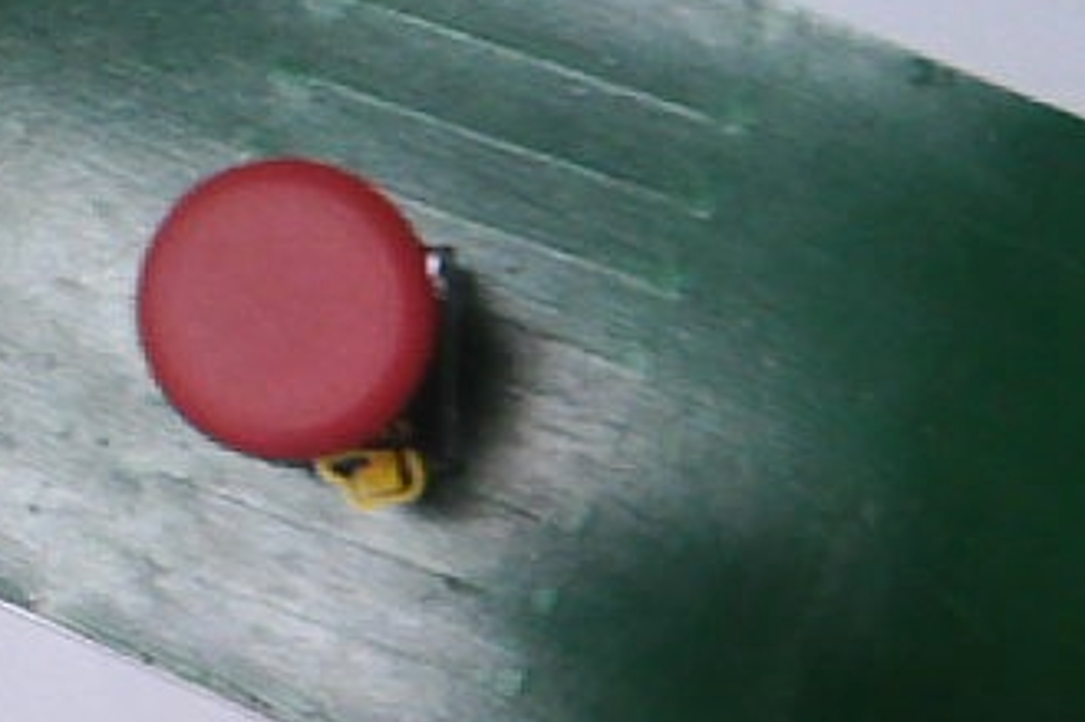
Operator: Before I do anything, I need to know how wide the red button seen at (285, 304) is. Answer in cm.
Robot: 3.6 cm, roughly.
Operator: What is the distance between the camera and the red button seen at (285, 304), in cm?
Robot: I'd estimate 19.5 cm.
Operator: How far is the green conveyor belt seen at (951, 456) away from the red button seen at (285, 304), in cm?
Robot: It's about 12.3 cm.
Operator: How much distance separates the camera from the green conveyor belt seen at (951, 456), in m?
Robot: It's 0.267 m away.
